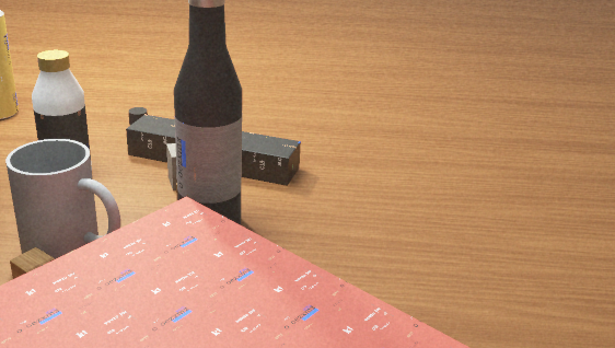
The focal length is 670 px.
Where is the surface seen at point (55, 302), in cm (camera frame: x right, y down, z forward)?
(-17.1, 8.7, 44.7)

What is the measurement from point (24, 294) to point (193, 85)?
0.211 metres

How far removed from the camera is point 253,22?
49.94 inches

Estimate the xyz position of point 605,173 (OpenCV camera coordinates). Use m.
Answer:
(0.340, -0.001, 0.785)

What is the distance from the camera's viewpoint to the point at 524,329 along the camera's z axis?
538 millimetres

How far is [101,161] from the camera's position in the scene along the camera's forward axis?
2.439 feet

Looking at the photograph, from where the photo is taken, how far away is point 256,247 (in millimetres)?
519

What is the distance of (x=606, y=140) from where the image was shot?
2.843ft

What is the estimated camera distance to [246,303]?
45.9 cm

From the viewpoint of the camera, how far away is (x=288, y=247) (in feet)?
2.023

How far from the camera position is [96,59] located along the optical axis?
1.042 meters

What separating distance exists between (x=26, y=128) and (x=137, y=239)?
37.5 centimetres
